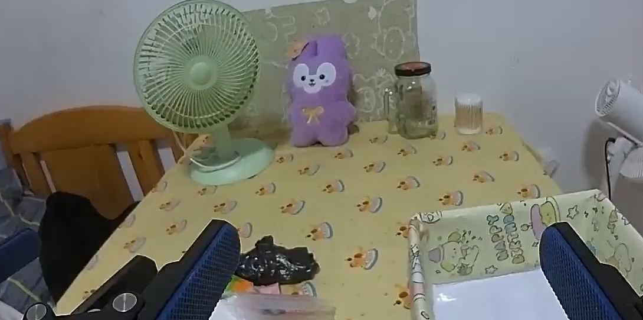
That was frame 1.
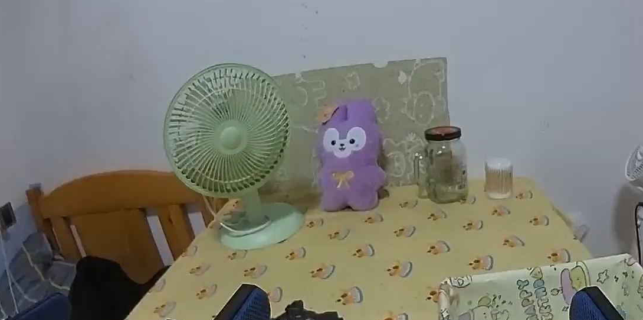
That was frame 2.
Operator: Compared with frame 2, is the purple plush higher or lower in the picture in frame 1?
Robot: Higher.
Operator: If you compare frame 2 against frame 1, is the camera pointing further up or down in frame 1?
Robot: Down.
